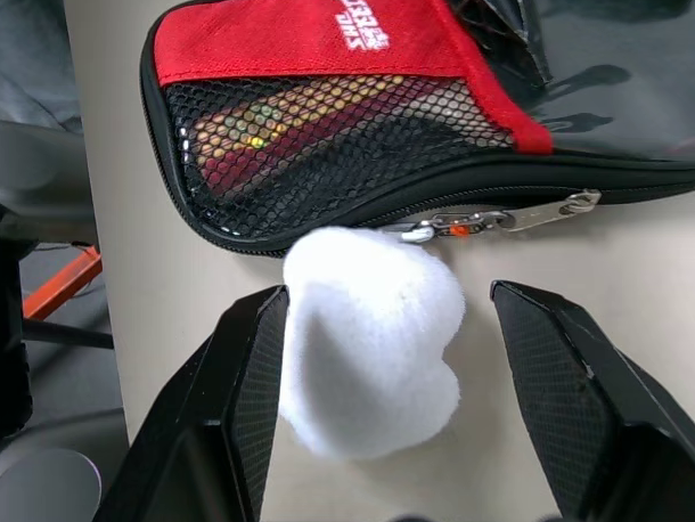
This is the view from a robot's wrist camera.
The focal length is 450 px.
> Distance of the table tennis paddle at column 316, row 122 relative to the case at column 327, row 54? Reply in plain English.
Measured in 3D, the distance from the case at column 327, row 54 to the table tennis paddle at column 316, row 122 is 1.1 inches.
> Which of the case at column 327, row 54 and point column 96, row 178 is at the greater distance from the camera? Reply in plain English.
Of the case at column 327, row 54 and point column 96, row 178, the one sitting further away is point column 96, row 178.
> Which of these two is further from the camera: point column 426, row 437, the table tennis paddle at column 316, row 122? Reply in plain English.
Comparing the table tennis paddle at column 316, row 122 and point column 426, row 437, the more distant object is the table tennis paddle at column 316, row 122.
> Measure point column 179, row 203 to point column 267, row 131, straight line. Reply in plain English.
The real-world distance between point column 179, row 203 and point column 267, row 131 is approximately 1.4 inches.
> From this vantage point, how far off is point column 507, row 213? Reply in plain English.
Relative to the camera, point column 507, row 213 sits at a depth of 5.7 inches.
> Would you say point column 318, row 94 or point column 407, row 263 is farther from the camera? Reply in plain English.
Between point column 318, row 94 and point column 407, row 263, the one lying at greater depth is point column 318, row 94.
